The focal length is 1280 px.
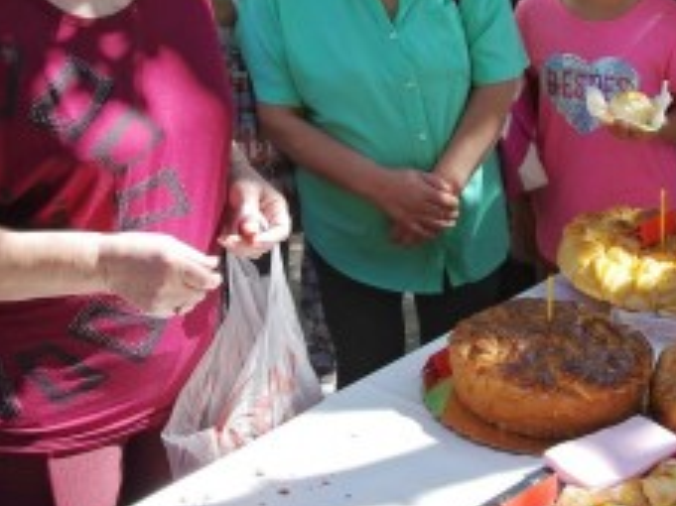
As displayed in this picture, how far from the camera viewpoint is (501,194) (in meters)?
3.12

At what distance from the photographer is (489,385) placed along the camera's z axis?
2225mm

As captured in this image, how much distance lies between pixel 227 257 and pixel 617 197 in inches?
49.2

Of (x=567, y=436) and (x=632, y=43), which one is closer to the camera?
(x=567, y=436)

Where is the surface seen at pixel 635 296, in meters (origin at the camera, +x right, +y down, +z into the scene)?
(0.61, 0.09, 2.63)

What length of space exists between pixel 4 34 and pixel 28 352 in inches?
20.9

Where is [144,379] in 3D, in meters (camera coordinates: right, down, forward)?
(-0.34, 0.22, 2.24)

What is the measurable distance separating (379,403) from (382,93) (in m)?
0.82

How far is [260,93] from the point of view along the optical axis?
2.99 meters

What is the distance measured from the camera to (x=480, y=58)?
2.98m

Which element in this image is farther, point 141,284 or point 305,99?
point 305,99

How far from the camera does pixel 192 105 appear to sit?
2235 mm

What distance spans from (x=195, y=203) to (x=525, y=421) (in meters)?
0.69

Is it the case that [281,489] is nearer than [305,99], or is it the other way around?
[281,489]

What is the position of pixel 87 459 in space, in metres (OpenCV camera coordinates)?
(-0.43, 0.35, 2.20)

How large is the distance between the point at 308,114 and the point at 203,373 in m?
0.93

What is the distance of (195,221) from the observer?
7.44 ft

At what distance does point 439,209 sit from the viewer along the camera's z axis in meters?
2.86

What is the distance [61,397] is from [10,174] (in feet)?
1.27

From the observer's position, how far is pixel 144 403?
2.25 metres

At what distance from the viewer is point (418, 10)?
290 centimetres
